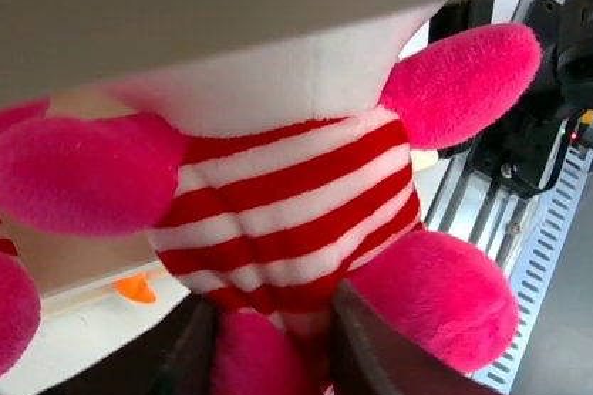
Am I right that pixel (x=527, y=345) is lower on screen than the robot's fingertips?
Yes
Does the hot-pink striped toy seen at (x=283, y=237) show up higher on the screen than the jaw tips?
Yes
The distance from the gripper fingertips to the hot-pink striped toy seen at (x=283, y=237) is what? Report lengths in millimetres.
Approximately 29 millimetres
